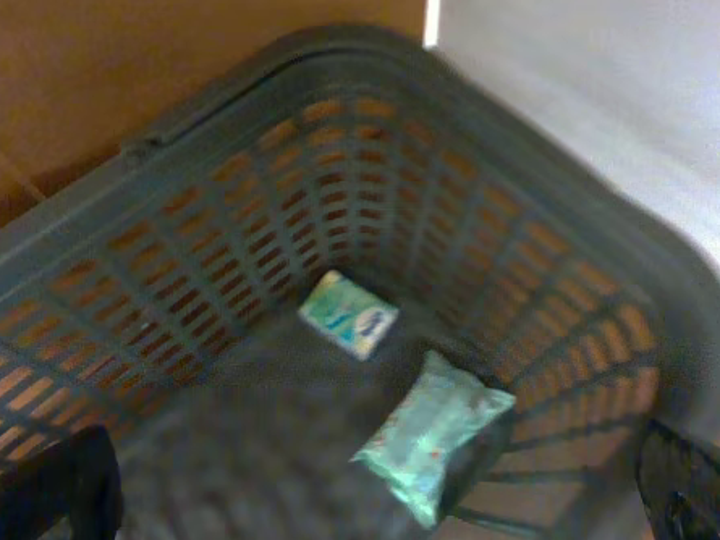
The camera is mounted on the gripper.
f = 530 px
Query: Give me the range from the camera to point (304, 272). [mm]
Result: 487 millimetres
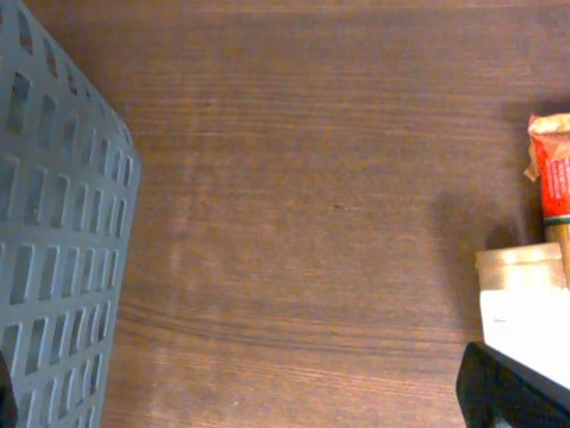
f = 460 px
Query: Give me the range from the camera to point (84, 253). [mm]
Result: 278 millimetres
